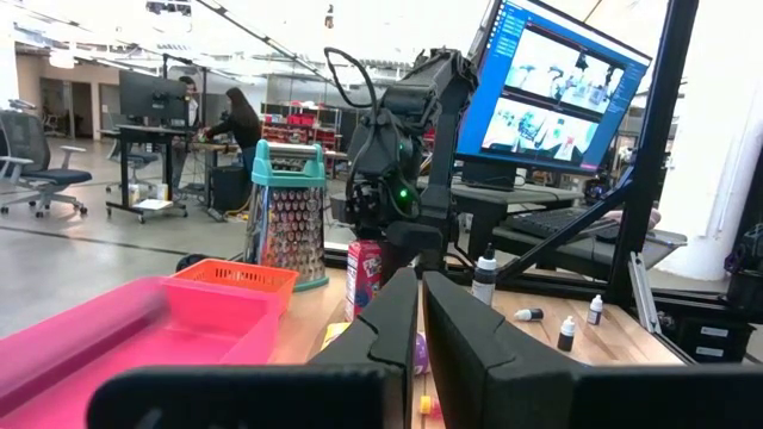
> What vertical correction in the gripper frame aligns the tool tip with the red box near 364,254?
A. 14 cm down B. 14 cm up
A.
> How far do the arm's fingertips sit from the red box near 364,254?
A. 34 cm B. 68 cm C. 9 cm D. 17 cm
A.
